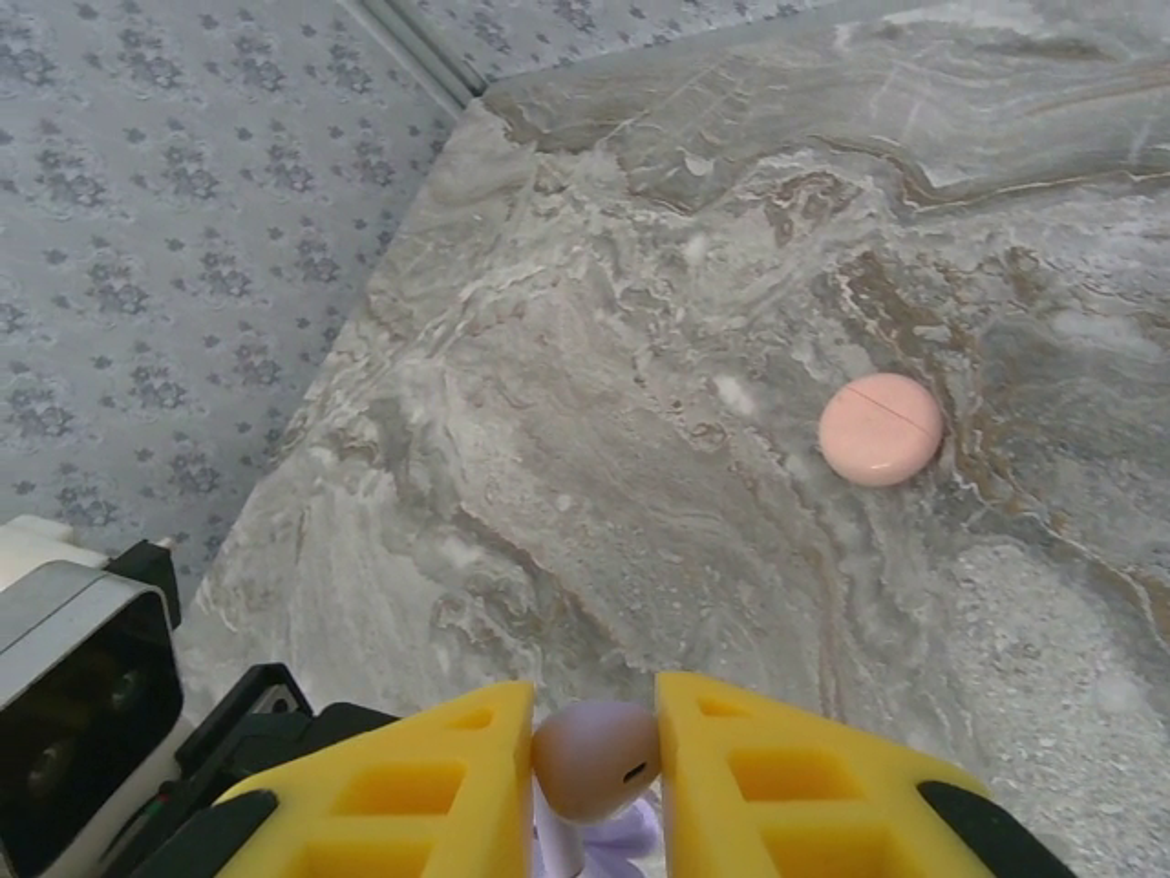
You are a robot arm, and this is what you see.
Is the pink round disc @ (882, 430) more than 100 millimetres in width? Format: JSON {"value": false}
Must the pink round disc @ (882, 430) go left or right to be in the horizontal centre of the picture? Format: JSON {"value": "left"}
